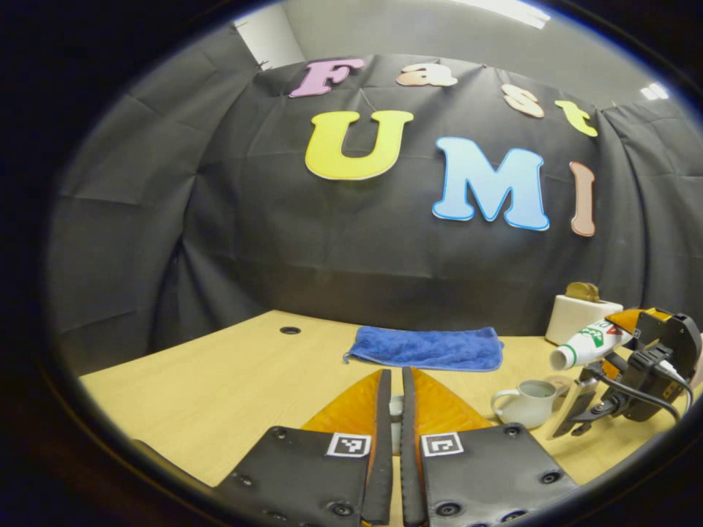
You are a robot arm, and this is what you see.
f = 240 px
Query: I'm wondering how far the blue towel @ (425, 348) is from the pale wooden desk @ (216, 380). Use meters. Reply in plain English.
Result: ~0.447 metres
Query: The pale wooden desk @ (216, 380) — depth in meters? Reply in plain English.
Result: I'd say 0.305 metres.
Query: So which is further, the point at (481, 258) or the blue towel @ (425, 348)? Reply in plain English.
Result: It's the point at (481, 258).
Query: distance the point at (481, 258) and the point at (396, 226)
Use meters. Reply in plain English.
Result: Best guess: 0.280 metres.
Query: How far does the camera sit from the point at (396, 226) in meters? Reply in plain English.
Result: The camera is 0.684 metres from the point at (396, 226).
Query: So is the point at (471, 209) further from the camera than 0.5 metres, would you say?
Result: yes
